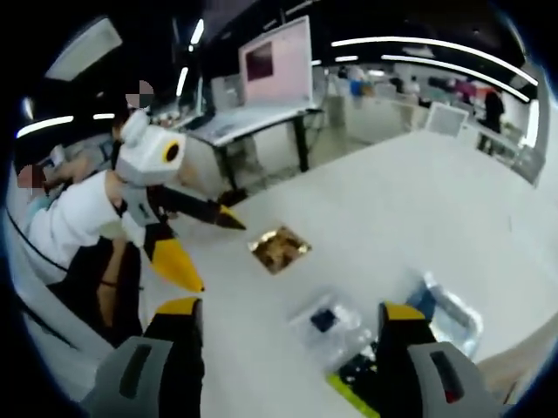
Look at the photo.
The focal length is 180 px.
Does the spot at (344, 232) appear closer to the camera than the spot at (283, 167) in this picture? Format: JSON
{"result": true}

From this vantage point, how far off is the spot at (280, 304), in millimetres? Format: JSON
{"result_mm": 181}

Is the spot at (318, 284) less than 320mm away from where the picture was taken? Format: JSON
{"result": true}

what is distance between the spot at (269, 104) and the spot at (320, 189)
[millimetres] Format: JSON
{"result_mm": 302}

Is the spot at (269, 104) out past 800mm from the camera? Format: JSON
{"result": false}

